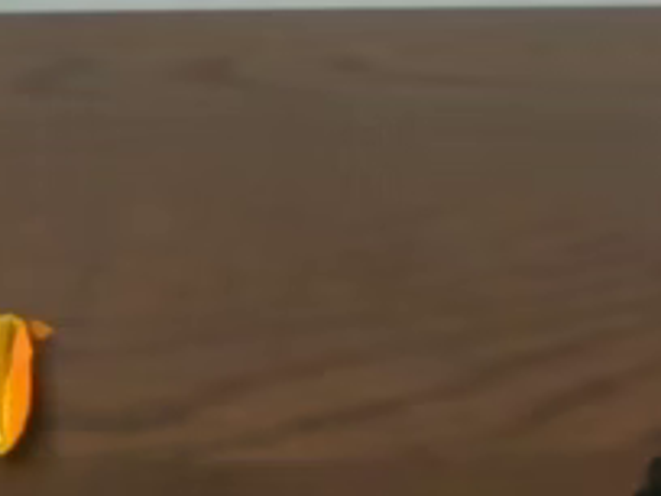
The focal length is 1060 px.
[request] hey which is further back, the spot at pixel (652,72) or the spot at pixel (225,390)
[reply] Of the spot at pixel (652,72) and the spot at pixel (225,390), the more distant from the viewpoint is the spot at pixel (652,72).
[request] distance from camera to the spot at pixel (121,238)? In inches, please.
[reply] The spot at pixel (121,238) has a depth from the camera of 16.1 in.
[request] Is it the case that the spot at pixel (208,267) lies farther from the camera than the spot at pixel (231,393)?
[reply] Yes
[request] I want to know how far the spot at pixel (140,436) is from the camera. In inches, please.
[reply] From where the picture was taken, the spot at pixel (140,436) is about 12.9 in away.
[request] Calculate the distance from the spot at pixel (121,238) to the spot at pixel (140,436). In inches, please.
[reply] The spot at pixel (140,436) lies at a distance from the spot at pixel (121,238) of about 4.1 in.
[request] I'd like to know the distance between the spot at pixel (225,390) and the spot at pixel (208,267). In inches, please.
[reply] The 3D distance between the spot at pixel (225,390) and the spot at pixel (208,267) comes to 2.6 in.
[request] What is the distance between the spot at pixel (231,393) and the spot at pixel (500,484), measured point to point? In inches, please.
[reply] Going straight from the spot at pixel (231,393) to the spot at pixel (500,484) covers 3.3 in.
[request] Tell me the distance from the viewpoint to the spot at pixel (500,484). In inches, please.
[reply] The range from the camera to the spot at pixel (500,484) is 13.1 in.
